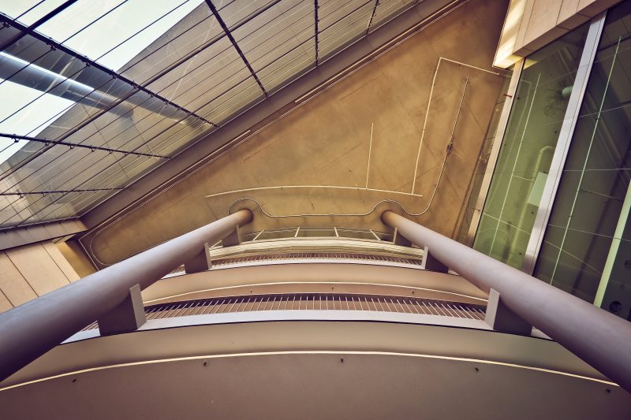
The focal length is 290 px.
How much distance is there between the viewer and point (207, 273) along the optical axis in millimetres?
8969

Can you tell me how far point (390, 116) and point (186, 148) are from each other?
10.1 m

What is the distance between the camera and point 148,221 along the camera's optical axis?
49.3ft

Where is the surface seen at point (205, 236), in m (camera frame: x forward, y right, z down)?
(9.59, -3.67, 0.87)

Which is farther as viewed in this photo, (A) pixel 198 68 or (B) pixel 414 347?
(A) pixel 198 68

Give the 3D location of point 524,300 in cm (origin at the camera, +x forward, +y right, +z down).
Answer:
(469, 342, 148)

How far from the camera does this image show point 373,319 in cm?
518

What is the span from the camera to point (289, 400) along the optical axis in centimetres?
448

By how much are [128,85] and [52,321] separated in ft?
20.6

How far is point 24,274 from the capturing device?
10.2m

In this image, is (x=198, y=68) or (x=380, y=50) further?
(x=380, y=50)

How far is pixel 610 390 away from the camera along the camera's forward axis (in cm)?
468

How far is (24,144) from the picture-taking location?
24.1 ft

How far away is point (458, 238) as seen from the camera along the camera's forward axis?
1488 centimetres

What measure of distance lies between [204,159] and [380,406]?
43.7 ft

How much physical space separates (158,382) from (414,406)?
4.07 meters

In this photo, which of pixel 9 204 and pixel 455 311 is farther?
pixel 9 204

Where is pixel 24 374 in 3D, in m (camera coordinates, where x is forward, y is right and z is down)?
(4.66, -4.72, 2.67)

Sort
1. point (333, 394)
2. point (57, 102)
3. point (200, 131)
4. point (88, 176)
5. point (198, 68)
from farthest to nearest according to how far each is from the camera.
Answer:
point (200, 131)
point (88, 176)
point (198, 68)
point (57, 102)
point (333, 394)

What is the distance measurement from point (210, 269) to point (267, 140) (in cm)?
762

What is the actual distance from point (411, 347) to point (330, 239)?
825 cm

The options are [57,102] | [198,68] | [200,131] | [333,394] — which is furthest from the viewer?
[200,131]

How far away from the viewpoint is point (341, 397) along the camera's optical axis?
4496 millimetres
